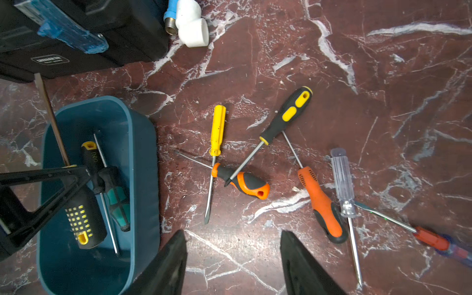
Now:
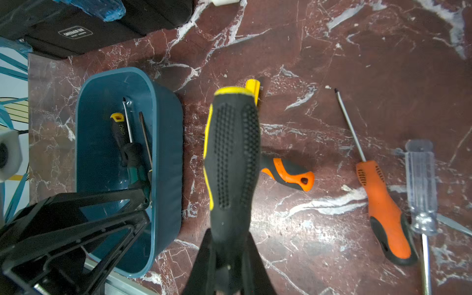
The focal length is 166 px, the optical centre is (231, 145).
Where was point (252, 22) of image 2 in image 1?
[218, 61]
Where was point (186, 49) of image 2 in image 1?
[162, 79]
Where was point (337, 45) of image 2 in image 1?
[281, 82]
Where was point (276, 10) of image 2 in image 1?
[236, 54]
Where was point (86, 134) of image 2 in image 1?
[54, 156]
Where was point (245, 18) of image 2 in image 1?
[213, 58]
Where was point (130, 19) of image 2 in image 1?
[111, 52]
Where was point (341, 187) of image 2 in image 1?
[292, 189]
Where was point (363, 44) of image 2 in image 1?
[298, 82]
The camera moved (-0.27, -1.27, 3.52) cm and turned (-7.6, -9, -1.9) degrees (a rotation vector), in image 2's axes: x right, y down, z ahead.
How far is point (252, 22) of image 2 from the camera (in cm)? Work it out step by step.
Same point in image 1: (218, 61)
Lens distortion: small, but non-square pixels can throw off triangulation
Depth ≈ 20.8 cm
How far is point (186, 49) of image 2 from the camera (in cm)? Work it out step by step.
Same point in image 1: (162, 79)
Lens distortion: small, but non-square pixels can throw off triangulation
Depth ≈ 24.8 cm
